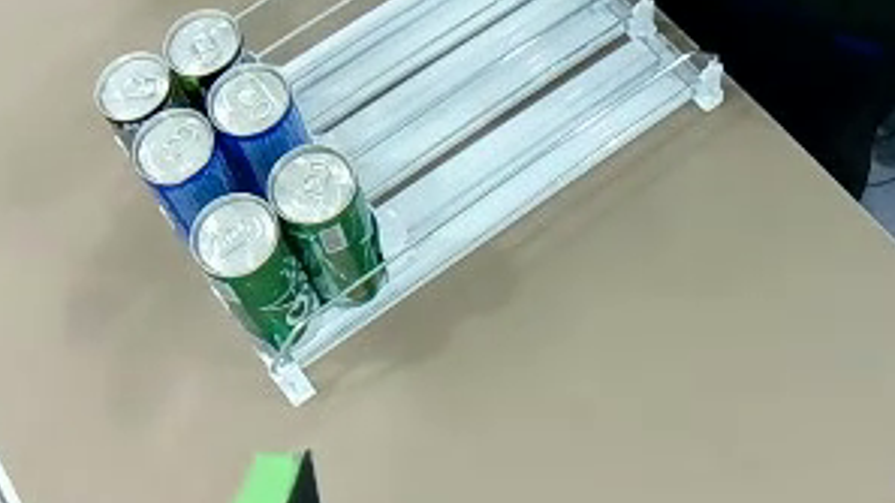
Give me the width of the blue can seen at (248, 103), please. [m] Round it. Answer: Something like 0.05 metres.
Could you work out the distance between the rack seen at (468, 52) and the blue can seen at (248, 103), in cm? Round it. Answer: Straight line: 22 centimetres.
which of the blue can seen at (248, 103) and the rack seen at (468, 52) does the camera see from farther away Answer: The farther one is the rack.
